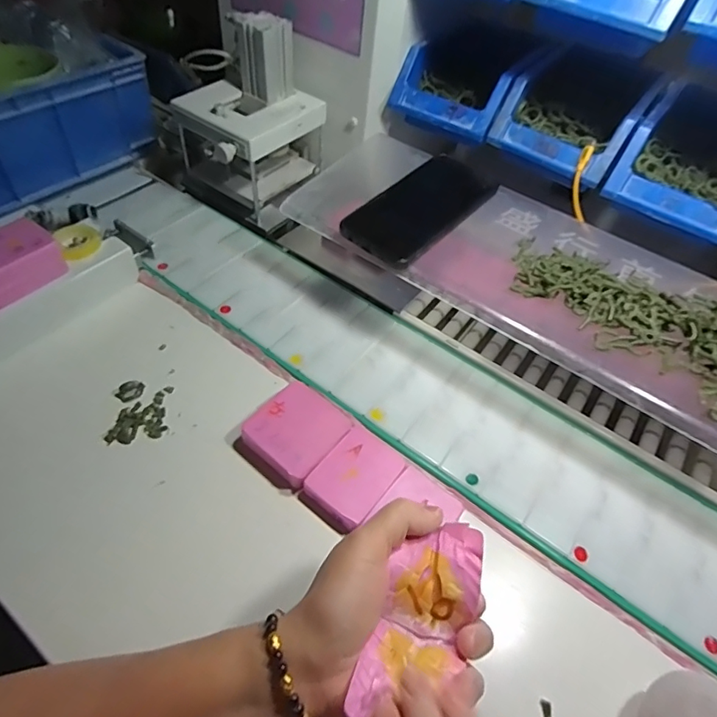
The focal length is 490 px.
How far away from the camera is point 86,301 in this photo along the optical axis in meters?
0.47

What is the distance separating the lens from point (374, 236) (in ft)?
1.41

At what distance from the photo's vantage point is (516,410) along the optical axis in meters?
0.45

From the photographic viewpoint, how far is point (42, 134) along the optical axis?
0.54 metres

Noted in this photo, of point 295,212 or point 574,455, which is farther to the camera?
point 295,212

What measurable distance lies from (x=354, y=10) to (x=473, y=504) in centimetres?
49.4

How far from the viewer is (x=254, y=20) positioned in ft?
1.66

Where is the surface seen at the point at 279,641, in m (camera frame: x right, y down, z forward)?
(-0.039, 0.140, 0.247)

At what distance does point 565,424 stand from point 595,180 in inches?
9.13

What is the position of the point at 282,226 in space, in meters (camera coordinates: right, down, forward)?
(-0.094, -0.165, 0.601)

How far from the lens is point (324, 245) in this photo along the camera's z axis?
583mm

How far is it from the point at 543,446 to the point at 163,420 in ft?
1.07

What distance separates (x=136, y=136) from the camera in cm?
62.7

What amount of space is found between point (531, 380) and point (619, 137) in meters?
0.24

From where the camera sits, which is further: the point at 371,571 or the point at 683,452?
the point at 683,452

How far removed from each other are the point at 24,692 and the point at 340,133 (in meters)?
0.58

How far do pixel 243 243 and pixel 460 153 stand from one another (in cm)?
36.8

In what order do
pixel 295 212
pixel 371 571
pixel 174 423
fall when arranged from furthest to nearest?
1. pixel 295 212
2. pixel 174 423
3. pixel 371 571

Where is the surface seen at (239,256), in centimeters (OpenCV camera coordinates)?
(-13.3, -11.4, 53.8)

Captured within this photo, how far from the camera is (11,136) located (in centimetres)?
51.8

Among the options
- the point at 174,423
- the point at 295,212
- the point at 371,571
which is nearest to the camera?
the point at 371,571

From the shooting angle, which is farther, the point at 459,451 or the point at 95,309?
the point at 95,309

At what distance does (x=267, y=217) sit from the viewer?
0.59 metres
